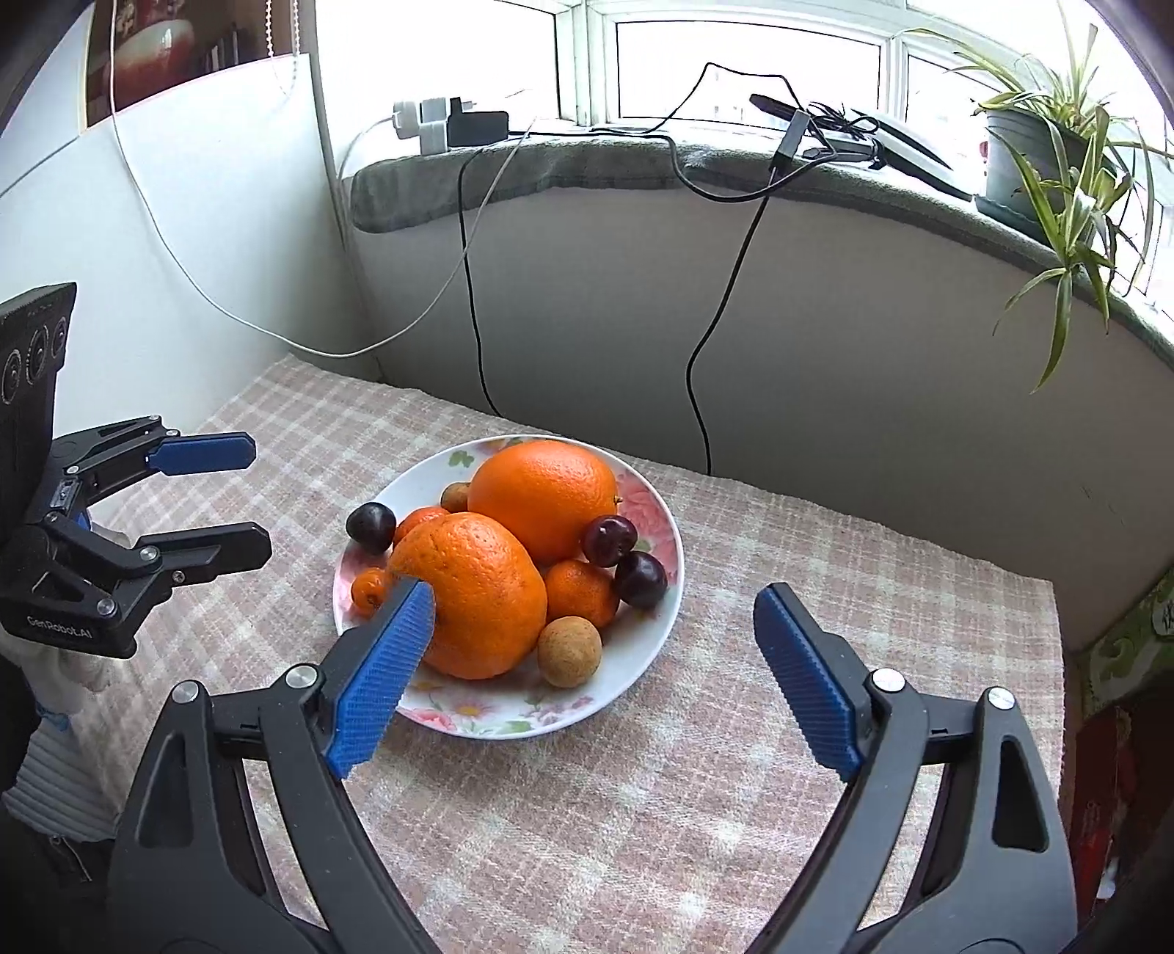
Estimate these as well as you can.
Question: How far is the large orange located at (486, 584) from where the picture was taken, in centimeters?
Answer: About 16.1 cm.

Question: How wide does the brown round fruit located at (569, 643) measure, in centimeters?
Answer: About 2.6 cm.

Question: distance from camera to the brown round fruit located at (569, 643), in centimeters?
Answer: About 16.8 cm.

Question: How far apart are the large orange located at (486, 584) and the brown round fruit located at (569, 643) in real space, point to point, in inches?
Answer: About 1.6 in.

